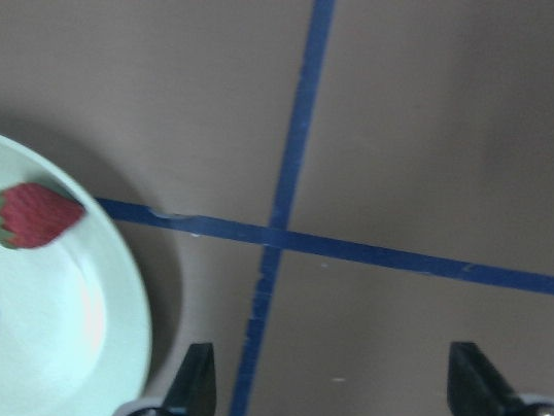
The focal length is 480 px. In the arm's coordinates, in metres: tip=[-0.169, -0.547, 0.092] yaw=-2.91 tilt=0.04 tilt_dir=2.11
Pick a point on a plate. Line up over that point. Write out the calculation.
Plate: at (60, 354)
Where the gripper would land: (320, 278)
Error right in the image: about -0.138 m
Error up in the image: about -0.038 m
Image right, in the arm's axes = (cos(yaw), sin(yaw)) = (cos(-2.91), sin(-2.91)) = (-0.973, -0.230)
Image up, in the arm's axes = (-sin(yaw), cos(yaw)) = (0.230, -0.973)
Move = error right * image right + error up * image up = -0.138 * (-0.973, -0.230) + (-0.038) * (0.230, -0.973) = (0.126, 0.069) m
New position = tip + move = (-0.169, -0.547) + (0.126, 0.069) = (-0.043, -0.478) m
Length of the move = sqrt(0.126^2 + 0.069^2) = 0.144 m
Lined up before the move (within 0.02 m)? 0.144 >= 0.02, so no
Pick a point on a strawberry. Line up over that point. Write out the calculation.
Strawberry: at (33, 215)
Where the gripper would land: (320, 278)
Error right in the image: about -0.126 m
Error up in the image: about 0.040 m
Image right, in the arm's axes = (cos(yaw), sin(yaw)) = (cos(-2.91), sin(-2.91)) = (-0.973, -0.230)
Image up, in the arm's axes = (-sin(yaw), cos(yaw)) = (0.230, -0.973)
Move = error right * image right + error up * image up = -0.126 * (-0.973, -0.230) + 0.040 * (0.230, -0.973) = (0.132, -0.010) m
New position = tip + move = (-0.169, -0.547) + (0.132, -0.010) = (-0.037, -0.557) m
Length of the move = sqrt(0.132^2 + (-0.010)^2) = 0.132 m
Lined up before the move (within 0.02 m)? 0.132 >= 0.02, so no
